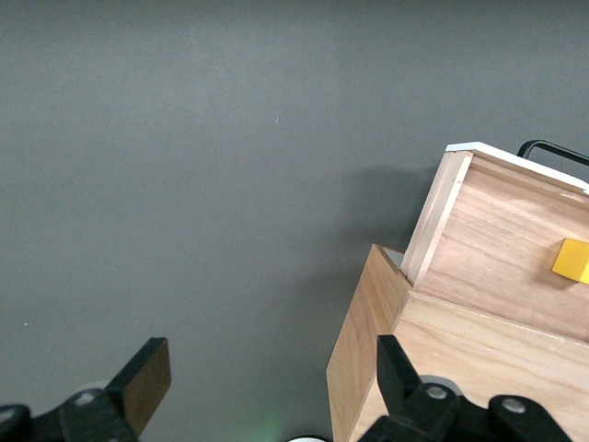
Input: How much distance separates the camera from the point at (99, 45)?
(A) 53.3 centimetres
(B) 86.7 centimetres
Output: (A) 53.3 centimetres
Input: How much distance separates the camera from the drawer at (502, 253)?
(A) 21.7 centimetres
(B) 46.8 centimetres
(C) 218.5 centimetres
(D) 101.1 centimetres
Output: (B) 46.8 centimetres
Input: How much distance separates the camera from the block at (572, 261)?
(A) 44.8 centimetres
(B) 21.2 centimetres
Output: (A) 44.8 centimetres
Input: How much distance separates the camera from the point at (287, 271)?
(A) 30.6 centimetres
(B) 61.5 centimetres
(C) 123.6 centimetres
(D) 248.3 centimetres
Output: (B) 61.5 centimetres
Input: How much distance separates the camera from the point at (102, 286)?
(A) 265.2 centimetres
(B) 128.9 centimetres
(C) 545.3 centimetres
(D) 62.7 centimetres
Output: (D) 62.7 centimetres
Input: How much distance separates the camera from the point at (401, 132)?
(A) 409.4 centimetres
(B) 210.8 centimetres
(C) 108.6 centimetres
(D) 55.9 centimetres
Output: (D) 55.9 centimetres
